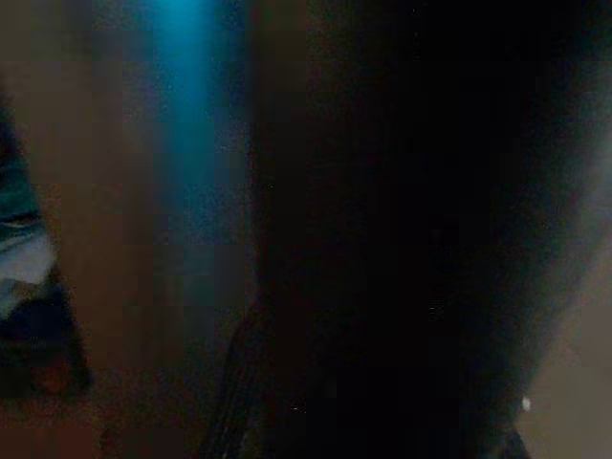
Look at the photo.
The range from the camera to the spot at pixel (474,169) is 97 millimetres.
